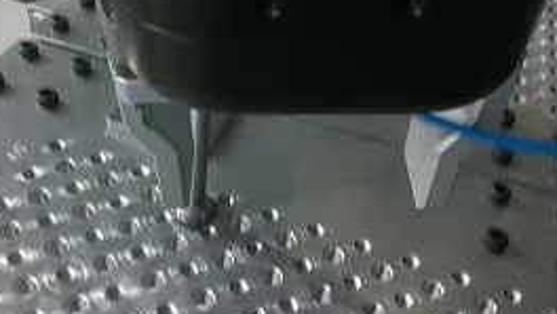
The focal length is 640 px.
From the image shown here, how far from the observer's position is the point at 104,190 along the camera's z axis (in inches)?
10.54

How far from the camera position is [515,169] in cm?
31.4

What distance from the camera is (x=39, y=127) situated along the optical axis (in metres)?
0.291

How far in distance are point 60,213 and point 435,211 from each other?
0.160m

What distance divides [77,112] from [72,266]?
9.2 cm

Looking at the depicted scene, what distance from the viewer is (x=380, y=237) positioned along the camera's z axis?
0.270 metres

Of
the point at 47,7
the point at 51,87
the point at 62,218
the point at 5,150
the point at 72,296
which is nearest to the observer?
the point at 72,296

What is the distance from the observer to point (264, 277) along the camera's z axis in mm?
247

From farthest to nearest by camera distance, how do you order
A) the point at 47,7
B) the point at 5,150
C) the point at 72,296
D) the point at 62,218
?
the point at 47,7, the point at 5,150, the point at 62,218, the point at 72,296

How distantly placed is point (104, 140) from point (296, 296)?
0.381 ft

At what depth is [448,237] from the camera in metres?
0.275

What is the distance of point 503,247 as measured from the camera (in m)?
0.272

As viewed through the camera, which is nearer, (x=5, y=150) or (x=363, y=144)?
(x=5, y=150)

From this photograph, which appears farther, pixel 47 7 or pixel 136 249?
pixel 47 7

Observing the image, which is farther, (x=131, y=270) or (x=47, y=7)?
(x=47, y=7)

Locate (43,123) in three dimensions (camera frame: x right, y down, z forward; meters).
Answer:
(-0.109, -0.016, 0.294)

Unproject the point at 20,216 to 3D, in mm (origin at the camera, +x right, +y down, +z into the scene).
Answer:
(-103, 24, 252)

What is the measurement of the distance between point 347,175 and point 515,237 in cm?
7.6

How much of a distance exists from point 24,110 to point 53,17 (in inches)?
3.01

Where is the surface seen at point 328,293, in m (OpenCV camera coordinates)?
(0.019, 0.052, 0.245)

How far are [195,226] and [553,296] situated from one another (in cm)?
14.5

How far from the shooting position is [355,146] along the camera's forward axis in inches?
12.29

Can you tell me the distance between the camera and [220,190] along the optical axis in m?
0.277
